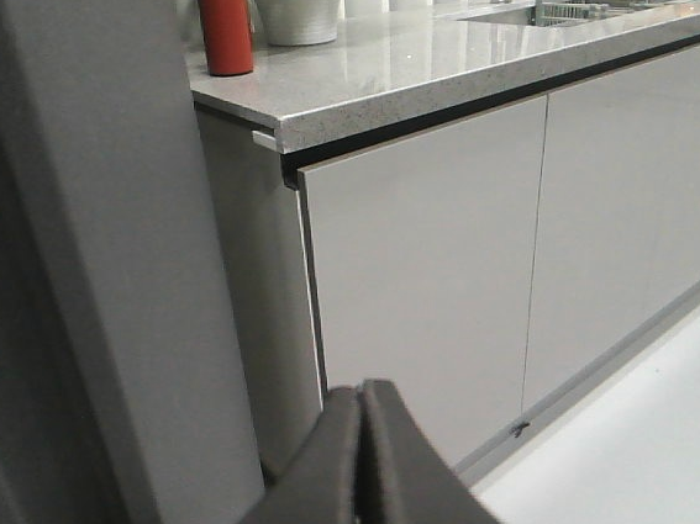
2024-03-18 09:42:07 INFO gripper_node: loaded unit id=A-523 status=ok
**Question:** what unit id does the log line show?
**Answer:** A-523

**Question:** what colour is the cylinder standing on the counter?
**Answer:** red

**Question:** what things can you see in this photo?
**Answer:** a counter with cabinets, a cylinder, a pot, a sink, a rack, the floor and the gripper

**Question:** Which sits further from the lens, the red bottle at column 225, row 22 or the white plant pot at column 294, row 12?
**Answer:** The white plant pot

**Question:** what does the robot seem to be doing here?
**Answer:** it's hard to tell, but the empty gripper is in front of the kitchen cabinets, maybe about to open one.

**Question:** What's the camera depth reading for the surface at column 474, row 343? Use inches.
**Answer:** 42.5 inches

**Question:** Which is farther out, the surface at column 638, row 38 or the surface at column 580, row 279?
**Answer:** The surface at column 580, row 279

